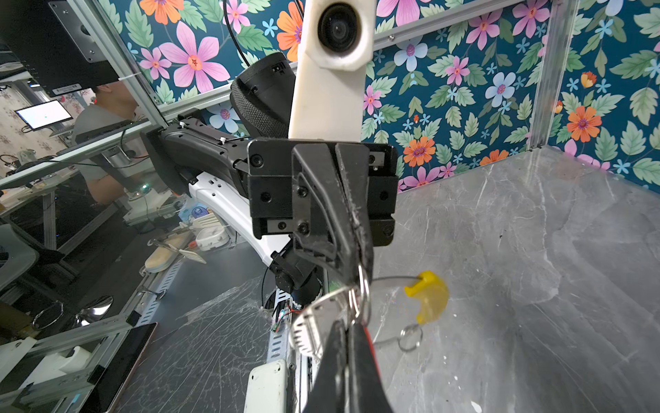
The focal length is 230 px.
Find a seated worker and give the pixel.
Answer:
[107, 114]

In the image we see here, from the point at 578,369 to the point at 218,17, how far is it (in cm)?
85.4

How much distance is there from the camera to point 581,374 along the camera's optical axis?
307 mm

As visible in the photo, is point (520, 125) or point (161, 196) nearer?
point (520, 125)

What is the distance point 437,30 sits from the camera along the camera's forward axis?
57.8 cm

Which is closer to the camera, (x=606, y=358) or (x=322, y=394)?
(x=322, y=394)

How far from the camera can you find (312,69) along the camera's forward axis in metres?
0.135

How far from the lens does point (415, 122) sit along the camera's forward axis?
0.689 m

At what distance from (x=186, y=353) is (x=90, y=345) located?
12.01 inches

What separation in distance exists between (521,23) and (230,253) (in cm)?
98.4

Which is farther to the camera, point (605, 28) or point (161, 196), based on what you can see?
point (161, 196)

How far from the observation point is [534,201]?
0.551m

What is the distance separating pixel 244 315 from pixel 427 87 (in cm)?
71.0

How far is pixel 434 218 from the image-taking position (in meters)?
0.594

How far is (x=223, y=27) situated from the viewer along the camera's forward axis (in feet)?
1.687

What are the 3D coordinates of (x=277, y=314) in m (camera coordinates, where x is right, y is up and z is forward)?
(-0.144, -0.229, 0.489)

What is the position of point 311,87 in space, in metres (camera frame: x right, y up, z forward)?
(-0.021, 0.064, 0.142)

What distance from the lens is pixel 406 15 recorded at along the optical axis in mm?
551
